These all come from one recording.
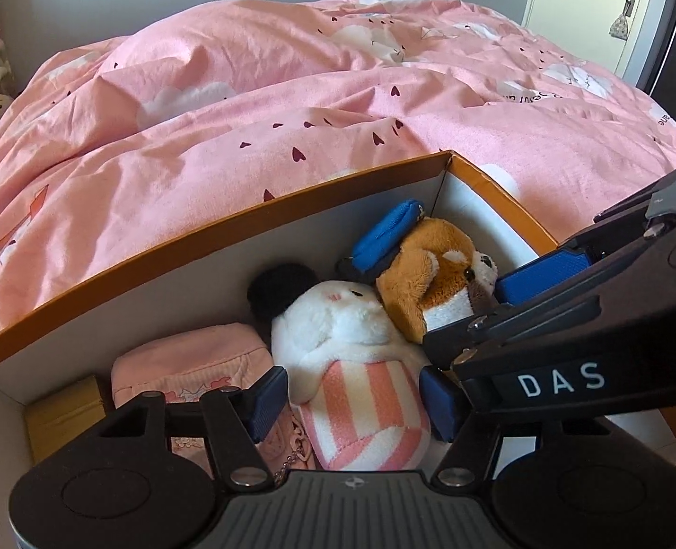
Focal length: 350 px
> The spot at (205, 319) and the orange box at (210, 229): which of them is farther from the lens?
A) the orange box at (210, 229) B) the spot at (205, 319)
B
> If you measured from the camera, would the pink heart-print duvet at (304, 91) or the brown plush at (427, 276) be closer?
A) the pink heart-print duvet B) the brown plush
B
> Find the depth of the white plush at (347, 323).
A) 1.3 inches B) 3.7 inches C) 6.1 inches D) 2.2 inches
C
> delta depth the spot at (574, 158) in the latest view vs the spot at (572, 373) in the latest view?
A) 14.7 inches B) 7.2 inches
B
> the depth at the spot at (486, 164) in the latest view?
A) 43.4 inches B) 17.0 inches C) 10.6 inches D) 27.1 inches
C
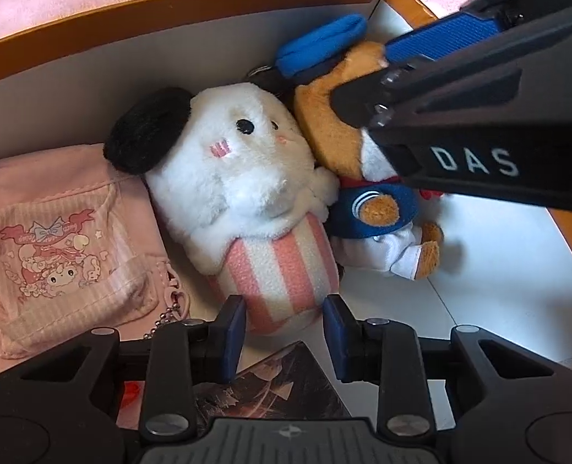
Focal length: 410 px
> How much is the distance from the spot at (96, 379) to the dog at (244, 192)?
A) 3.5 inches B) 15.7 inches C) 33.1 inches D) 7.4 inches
A
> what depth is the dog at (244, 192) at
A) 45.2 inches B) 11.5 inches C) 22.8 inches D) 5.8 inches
D
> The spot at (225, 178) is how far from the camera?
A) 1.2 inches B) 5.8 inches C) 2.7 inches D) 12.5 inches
B
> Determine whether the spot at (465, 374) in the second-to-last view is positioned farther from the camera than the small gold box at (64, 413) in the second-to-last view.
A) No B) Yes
A
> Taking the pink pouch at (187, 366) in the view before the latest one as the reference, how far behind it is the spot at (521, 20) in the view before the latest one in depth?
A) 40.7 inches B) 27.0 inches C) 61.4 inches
C
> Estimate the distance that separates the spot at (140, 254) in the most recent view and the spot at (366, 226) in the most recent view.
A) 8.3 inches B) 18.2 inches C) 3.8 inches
C
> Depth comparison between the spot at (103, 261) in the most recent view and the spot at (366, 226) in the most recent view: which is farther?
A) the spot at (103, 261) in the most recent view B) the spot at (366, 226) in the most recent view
B
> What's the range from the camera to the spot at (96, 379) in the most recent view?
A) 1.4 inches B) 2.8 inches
B
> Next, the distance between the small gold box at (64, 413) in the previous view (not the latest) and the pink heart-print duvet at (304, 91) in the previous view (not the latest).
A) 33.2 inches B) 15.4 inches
B
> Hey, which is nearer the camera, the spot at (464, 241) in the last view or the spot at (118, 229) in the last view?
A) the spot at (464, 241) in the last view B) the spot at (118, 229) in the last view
B
